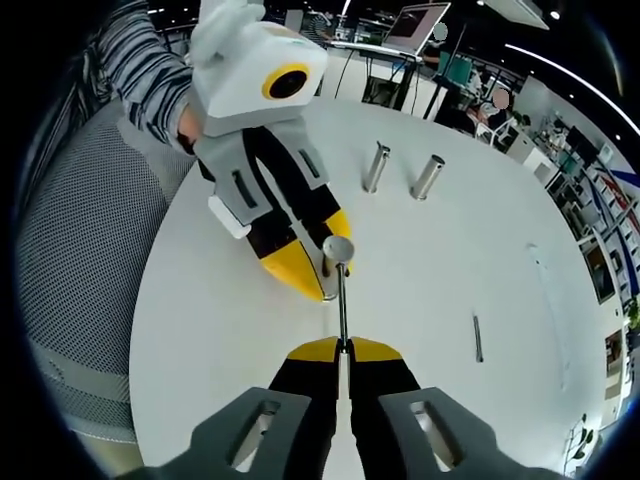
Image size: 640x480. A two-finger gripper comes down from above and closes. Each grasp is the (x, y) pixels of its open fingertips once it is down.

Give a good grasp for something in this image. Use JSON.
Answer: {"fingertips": [[361, 163], [391, 173]]}

